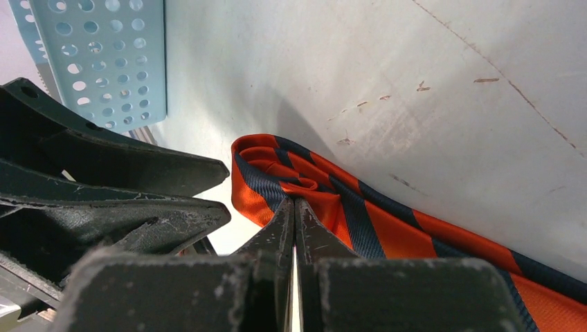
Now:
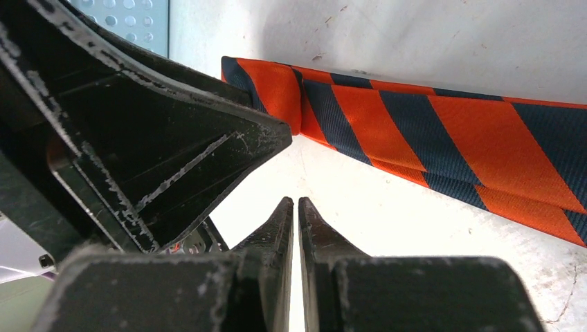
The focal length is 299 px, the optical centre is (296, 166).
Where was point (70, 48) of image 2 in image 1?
moved
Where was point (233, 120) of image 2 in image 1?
moved
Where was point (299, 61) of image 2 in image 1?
[320, 139]
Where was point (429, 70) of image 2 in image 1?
[502, 215]
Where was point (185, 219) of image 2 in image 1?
moved
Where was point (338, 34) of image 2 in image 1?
[374, 126]
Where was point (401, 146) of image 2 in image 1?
hidden
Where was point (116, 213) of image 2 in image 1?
moved
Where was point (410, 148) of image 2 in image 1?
hidden
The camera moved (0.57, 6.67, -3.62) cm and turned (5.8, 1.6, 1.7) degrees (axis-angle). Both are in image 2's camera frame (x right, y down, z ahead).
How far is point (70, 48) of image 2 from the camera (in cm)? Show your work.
Match in image 1: it moved, so can't triangulate
Depth ≈ 7.5 cm
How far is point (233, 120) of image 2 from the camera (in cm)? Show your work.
Match in image 1: it moved, so can't triangulate
Depth ≈ 11.9 cm
